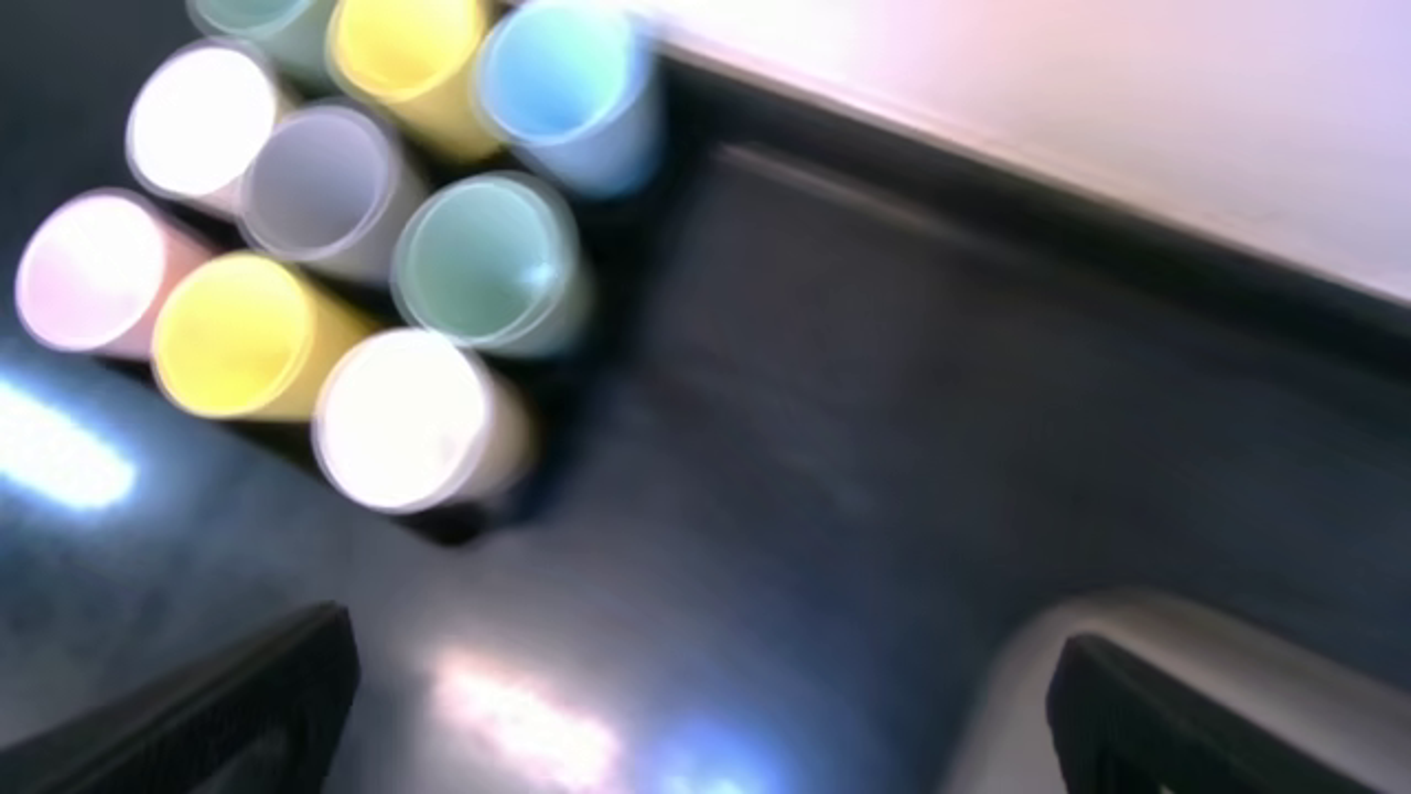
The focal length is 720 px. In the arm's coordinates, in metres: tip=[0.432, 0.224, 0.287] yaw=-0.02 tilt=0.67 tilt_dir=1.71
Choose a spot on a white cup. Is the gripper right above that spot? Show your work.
White cup: at (424, 433)
Spot straight below the gripper: (775, 564)
Offset right in the picture ≈ -0.150 m
Offset up in the picture ≈ 0.055 m
Picture right, in the arm's axes = (cos(yaw), sin(yaw)) = (cos(-0.02), sin(-0.02)) = (1.000, -0.020)
Picture up, in the arm's axes = (-sin(yaw), cos(yaw)) = (0.020, 1.000)
Move = offset right × picture right + offset up × picture up = -0.150 × (1.000, -0.020) + 0.055 × (0.020, 1.000) = (-0.149, 0.058) m
New position = tip + move = (0.432, 0.224) + (-0.149, 0.058) = (0.283, 0.282) m
Distance to move = √((-0.149)² + 0.058²) = 0.160 m
Lined up (within 0.02 m)? 0.160 ≥ 0.02, so no
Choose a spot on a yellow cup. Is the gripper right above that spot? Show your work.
Yellow cup: at (252, 340)
Spot straight below the gripper: (775, 564)
Offset right in the picture ≈ -0.248 m
Offset up in the picture ≈ 0.101 m
Picture right, in the arm's axes = (cos(yaw), sin(yaw)) = (cos(-0.02), sin(-0.02)) = (1.000, -0.020)
Picture up, in the arm's axes = (-sin(yaw), cos(yaw)) = (0.020, 1.000)
Move = offset right × picture right + offset up × picture up = -0.248 × (1.000, -0.020) + 0.101 × (0.020, 1.000) = (-0.246, 0.106) m
New position = tip + move = (0.432, 0.224) + (-0.246, 0.106) = (0.186, 0.330) m
Distance to move = √((-0.246)² + 0.106²) = 0.268 m
Lined up (within 0.02 m)? 0.268 ≥ 0.02, so no
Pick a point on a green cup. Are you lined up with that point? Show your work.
Green cup: at (492, 285)
Spot straight below the gripper: (775, 564)
Offset right in the picture ≈ -0.137 m
Offset up in the picture ≈ 0.132 m
Picture right, in the arm's axes = (cos(yaw), sin(yaw)) = (cos(-0.02), sin(-0.02)) = (1.000, -0.020)
Picture up, in the arm's axes = (-sin(yaw), cos(yaw)) = (0.020, 1.000)
Move = offset right × picture right + offset up × picture up = -0.137 × (1.000, -0.020) + 0.132 × (0.020, 1.000) = (-0.134, 0.135) m
New position = tip + move = (0.432, 0.224) + (-0.134, 0.135) = (0.298, 0.359) m
Distance to move = √((-0.134)² + 0.135²) = 0.190 m
Lined up (within 0.02 m)? 0.190 ≥ 0.02, so no
